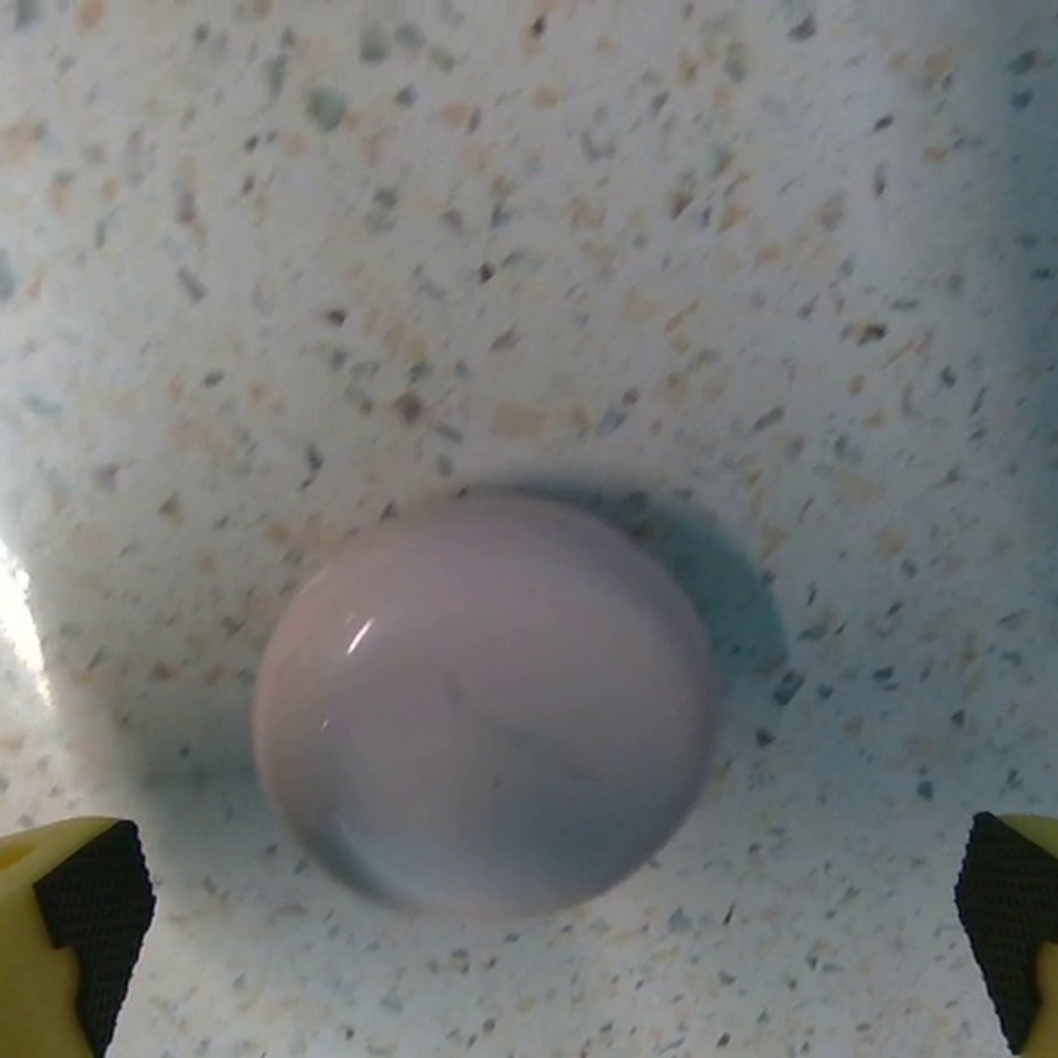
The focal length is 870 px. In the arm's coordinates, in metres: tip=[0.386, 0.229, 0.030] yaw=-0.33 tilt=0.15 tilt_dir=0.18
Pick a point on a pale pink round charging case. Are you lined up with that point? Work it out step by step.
Pale pink round charging case: at (488, 684)
Going straight down, the gripper lands at: (551, 858)
Offset right in the picture ≈ -0.007 m
Offset up in the picture ≈ 0.023 m
Picture right, in the arm's axes = (cos(yaw), sin(yaw)) = (cos(-0.33), sin(-0.33)) = (0.946, -0.324)
Picture up, in the arm's axes = (-sin(yaw), cos(yaw)) = (0.324, 0.946)
Move = offset right * picture right + offset up * picture up = -0.007 * (0.946, -0.324) + 0.023 * (0.324, 0.946) = (0.001, 0.024) m
New position = tip + move = (0.386, 0.229) + (0.001, 0.024) = (0.387, 0.253) m
Distance to move = sqrt(0.001^2 + 0.024^2) = 0.024 m
Lined up (within 0.02 m)? 0.024 >= 0.02, so no
